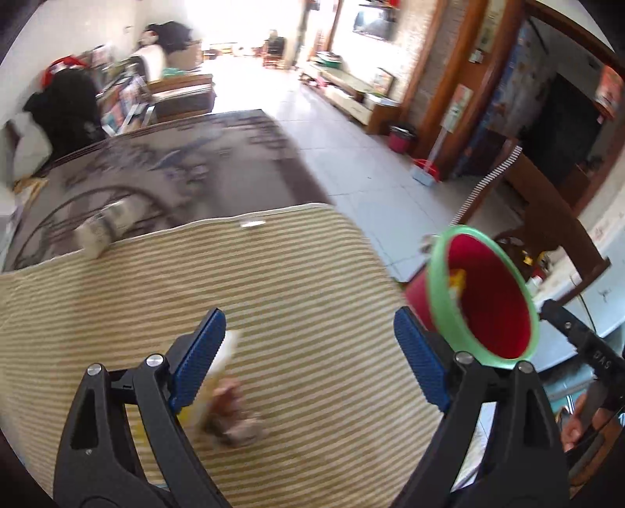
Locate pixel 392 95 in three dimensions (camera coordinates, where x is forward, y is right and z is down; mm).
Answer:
(2245, 934, -1700)

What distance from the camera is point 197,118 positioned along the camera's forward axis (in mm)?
520

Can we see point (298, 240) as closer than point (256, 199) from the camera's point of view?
Yes

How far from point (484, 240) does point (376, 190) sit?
1429mm

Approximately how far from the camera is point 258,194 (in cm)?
37.5

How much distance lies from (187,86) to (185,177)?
1.719 meters

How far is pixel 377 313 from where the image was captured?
11.11 inches

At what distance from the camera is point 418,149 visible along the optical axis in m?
2.086

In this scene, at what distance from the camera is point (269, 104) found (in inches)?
95.45

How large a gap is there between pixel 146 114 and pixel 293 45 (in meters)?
3.859

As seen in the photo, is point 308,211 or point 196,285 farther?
point 308,211

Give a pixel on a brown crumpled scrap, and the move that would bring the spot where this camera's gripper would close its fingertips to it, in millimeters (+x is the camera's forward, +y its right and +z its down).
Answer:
(234, 414), offset (28, -64, 107)

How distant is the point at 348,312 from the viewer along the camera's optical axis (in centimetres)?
27.7

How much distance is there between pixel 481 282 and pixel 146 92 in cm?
207.8

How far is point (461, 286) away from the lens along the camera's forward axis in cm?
34.8

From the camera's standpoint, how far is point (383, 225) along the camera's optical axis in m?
1.498

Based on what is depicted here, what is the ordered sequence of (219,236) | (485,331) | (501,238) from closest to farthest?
(219,236)
(485,331)
(501,238)

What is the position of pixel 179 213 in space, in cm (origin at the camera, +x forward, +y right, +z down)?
(32.3, -19.7, -4.8)

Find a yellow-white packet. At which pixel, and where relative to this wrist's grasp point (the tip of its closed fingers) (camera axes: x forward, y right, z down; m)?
[224, 359], offset (0.086, -0.089, 0.083)

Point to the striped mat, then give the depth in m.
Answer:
[273, 281], 0.285 m
